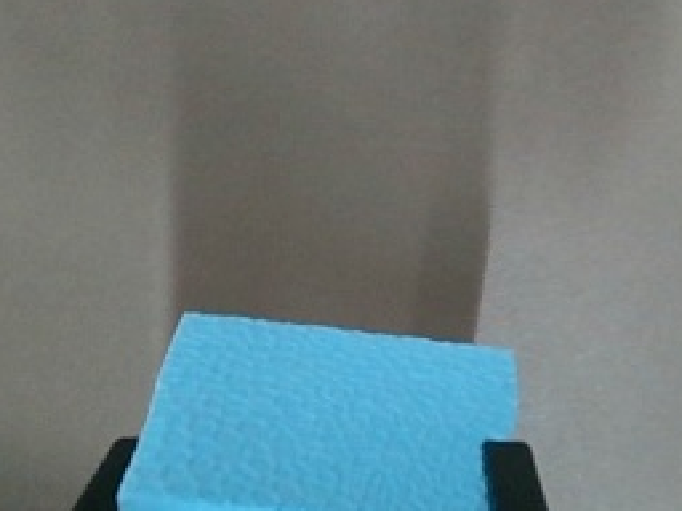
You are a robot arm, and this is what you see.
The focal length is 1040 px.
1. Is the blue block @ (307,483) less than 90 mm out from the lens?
No.
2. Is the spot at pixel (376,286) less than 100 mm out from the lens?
No.
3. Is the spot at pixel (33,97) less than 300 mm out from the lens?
Yes.
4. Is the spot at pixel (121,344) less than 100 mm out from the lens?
No.
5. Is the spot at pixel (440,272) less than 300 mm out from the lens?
Yes.
